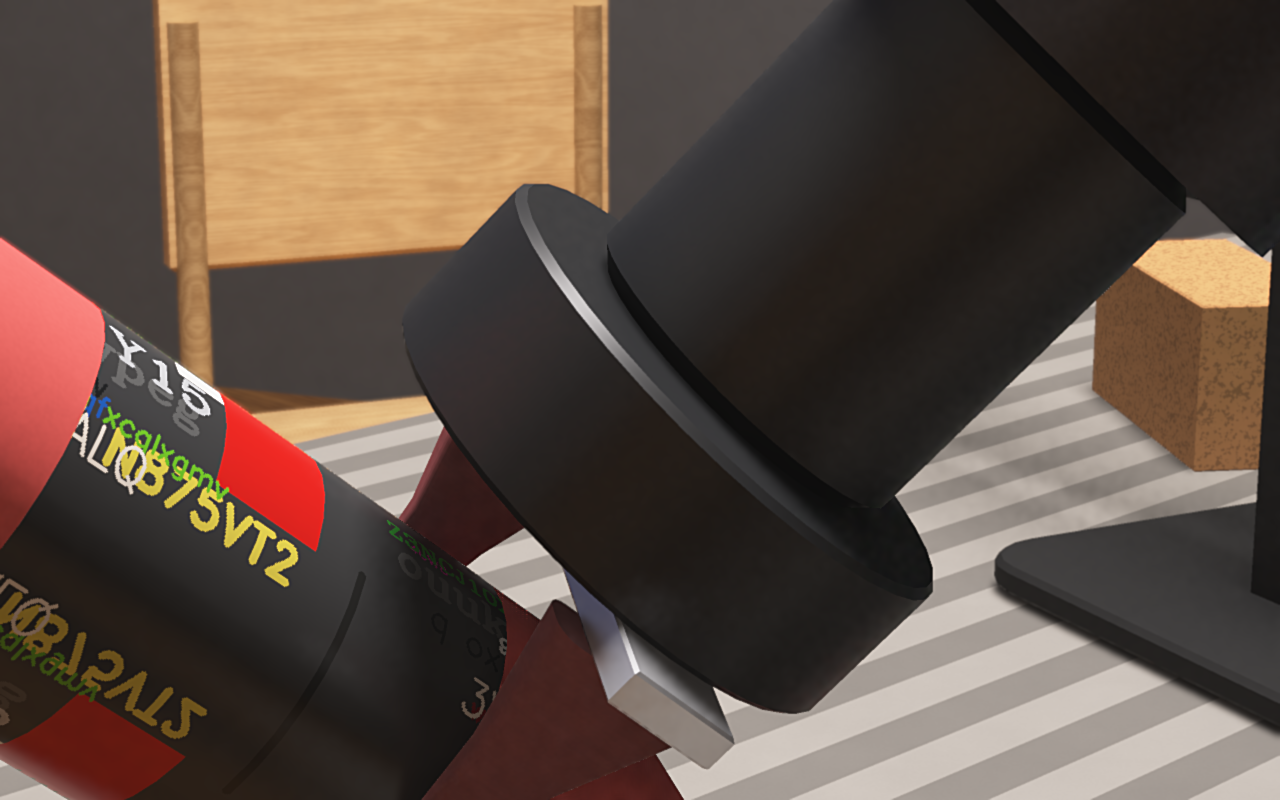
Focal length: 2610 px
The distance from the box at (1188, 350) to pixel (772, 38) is 292 cm.
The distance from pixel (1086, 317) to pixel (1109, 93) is 98 cm.
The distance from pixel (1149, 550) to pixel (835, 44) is 56 cm.
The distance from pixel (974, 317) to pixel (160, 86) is 200 cm.
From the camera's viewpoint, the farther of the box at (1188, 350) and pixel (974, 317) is the box at (1188, 350).
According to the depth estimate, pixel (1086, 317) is 130 cm from the camera.
